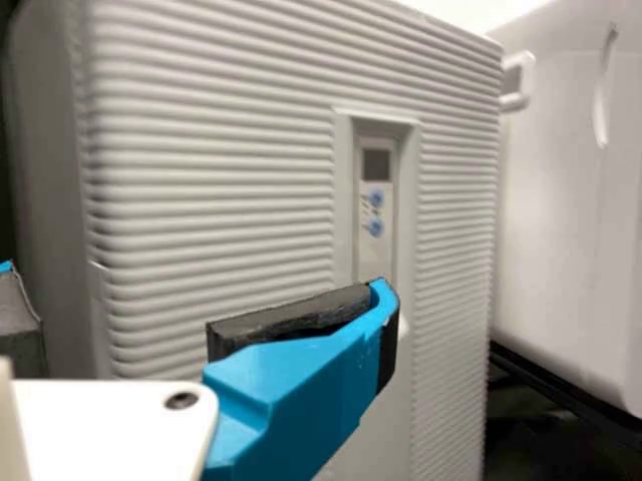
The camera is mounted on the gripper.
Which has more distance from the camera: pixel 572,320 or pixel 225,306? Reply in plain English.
Between pixel 225,306 and pixel 572,320, the object deeper in the scene is pixel 572,320.
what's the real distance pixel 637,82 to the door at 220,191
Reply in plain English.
The Euclidean distance from pixel 637,82 to the door at 220,191 measures 277 mm.
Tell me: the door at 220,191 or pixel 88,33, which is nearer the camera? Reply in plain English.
Measured from the camera, the closer of the door at 220,191 and pixel 88,33 is pixel 88,33.
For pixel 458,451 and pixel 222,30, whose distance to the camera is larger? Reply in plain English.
Seen from the camera, of pixel 458,451 and pixel 222,30 the further one is pixel 458,451.
